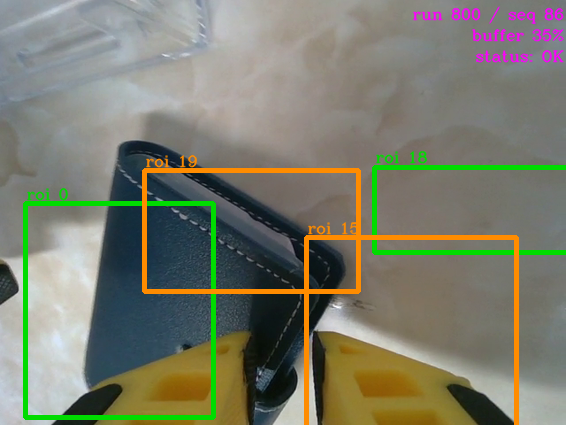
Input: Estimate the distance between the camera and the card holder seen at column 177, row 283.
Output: 98 mm
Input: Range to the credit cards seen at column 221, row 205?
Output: 95 mm
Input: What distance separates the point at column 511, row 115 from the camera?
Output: 72 mm
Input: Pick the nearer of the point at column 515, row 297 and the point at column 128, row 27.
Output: the point at column 515, row 297
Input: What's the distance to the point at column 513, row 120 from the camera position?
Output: 72 mm
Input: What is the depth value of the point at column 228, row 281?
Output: 90 mm
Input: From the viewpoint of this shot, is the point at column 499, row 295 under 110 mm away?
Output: yep
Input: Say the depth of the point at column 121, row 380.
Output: 66 mm
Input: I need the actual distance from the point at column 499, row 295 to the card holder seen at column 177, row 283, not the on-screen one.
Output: 83 mm
